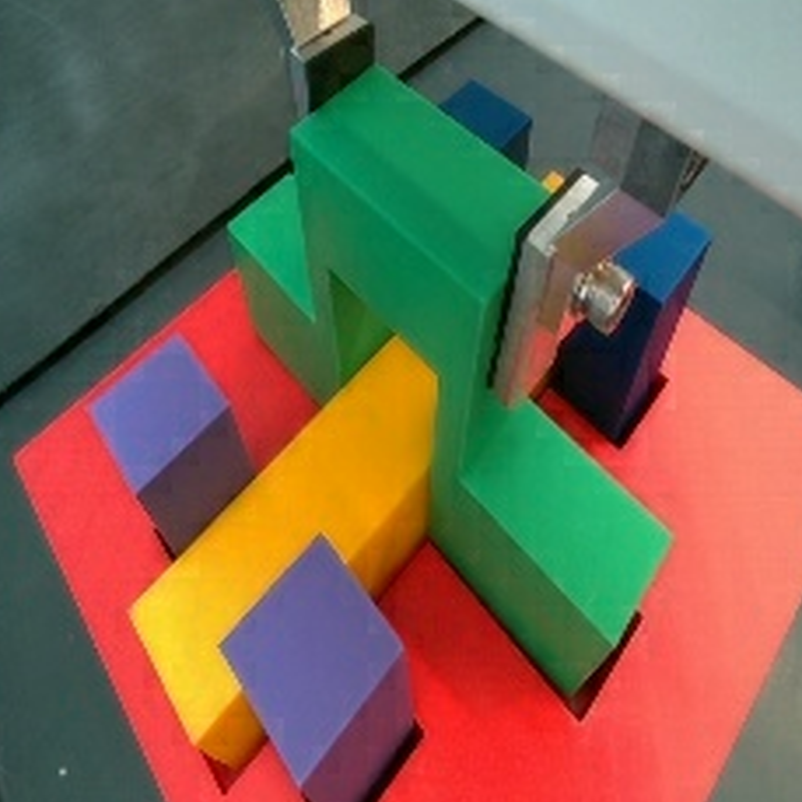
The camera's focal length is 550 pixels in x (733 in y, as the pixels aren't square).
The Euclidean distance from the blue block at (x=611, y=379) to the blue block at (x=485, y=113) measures 86 millimeters.
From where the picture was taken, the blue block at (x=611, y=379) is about 185 millimeters away.
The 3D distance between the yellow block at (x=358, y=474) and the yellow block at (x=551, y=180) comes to 121 millimeters.
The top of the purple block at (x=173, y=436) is 109 millimeters above the tabletop.
